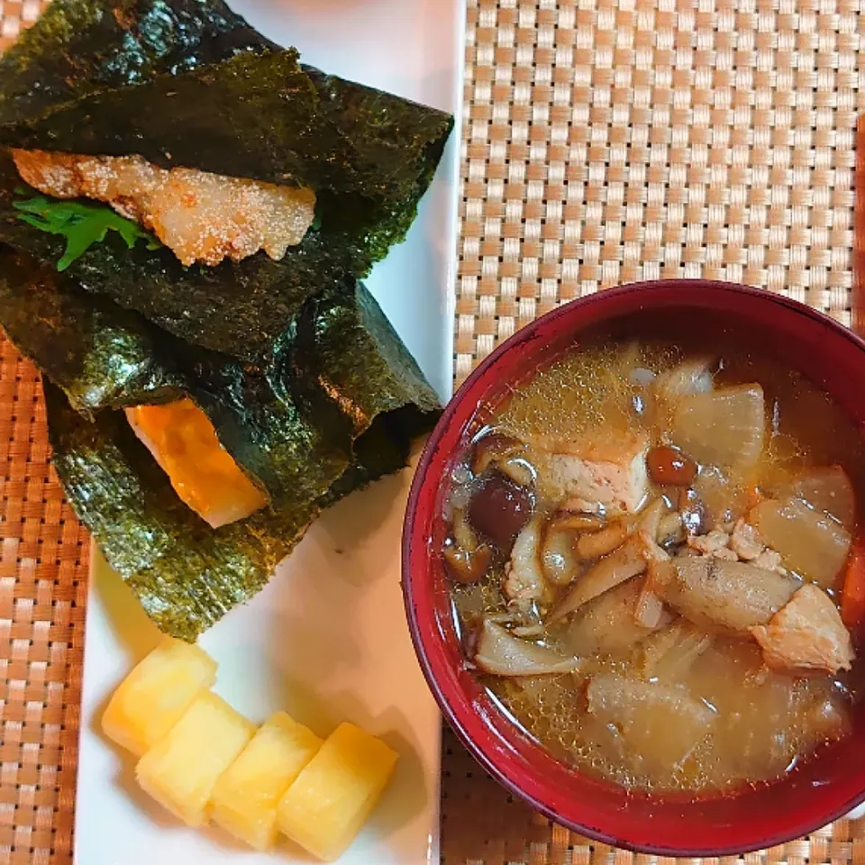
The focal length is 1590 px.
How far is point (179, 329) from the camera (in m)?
0.381
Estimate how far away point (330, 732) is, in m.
0.404
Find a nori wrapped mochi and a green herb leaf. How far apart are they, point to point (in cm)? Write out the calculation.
Nori wrapped mochi: at (256, 542), depth: about 40.0 cm
Green herb leaf: at (79, 224), depth: about 38.1 cm
Gap across the image: about 8.7 cm
Depth gap = 40.0 - 38.1 = 1.9 cm
Distance = sqrt(gap across the image^2 + depth gap^2) = sqrt(8.7^2 + 1.9^2) = 8.9 cm
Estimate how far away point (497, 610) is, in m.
0.381
